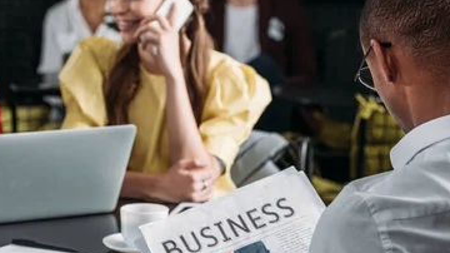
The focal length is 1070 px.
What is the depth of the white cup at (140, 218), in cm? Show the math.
Edge pixels: (119, 213), (168, 213)
Actual size ≈ 9.9 cm
Size in the image = 168 - 119 = 49 px
Depth = focal length × actual size / size in the image = 1070 × 9.9 / 49 = 216.2 cm
